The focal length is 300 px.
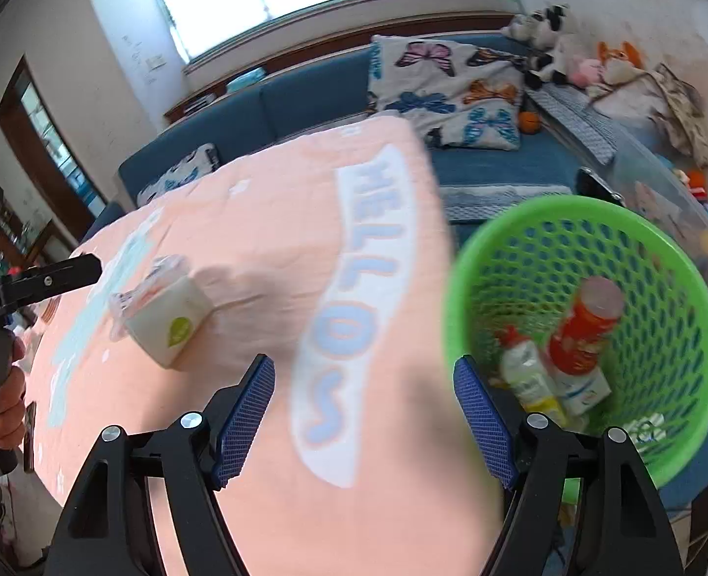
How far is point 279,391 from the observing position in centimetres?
22.5

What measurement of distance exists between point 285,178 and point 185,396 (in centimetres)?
33.5

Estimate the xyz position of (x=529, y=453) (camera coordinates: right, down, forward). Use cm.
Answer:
(4.7, 4.5, 6.2)

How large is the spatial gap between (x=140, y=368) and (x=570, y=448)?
39.0cm

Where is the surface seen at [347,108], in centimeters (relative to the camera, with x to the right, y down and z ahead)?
(-3.0, -72.4, 107.0)

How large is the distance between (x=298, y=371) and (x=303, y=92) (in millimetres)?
1200

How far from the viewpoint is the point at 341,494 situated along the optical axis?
0.542 feet

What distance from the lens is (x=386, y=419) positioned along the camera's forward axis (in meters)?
0.190

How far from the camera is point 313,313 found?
263mm

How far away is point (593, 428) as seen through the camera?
0.872 ft

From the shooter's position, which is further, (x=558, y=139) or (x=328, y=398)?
(x=558, y=139)

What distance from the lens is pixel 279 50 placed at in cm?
139.2

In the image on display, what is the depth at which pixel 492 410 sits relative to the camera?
0.081 meters

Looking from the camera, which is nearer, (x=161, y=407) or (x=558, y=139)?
(x=161, y=407)

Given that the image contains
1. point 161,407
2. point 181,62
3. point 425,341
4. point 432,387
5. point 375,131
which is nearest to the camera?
point 432,387

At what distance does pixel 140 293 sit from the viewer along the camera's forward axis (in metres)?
0.244

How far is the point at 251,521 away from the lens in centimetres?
16.2

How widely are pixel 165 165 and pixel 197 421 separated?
5.502 feet

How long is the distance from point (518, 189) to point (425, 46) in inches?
25.07

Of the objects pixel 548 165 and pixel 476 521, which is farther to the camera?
pixel 548 165

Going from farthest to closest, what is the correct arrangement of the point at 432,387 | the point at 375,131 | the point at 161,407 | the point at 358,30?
1. the point at 358,30
2. the point at 375,131
3. the point at 161,407
4. the point at 432,387

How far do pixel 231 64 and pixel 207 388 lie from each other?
6.724 feet

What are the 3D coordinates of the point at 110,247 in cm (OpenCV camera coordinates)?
(-59.8, -9.3, 55.8)
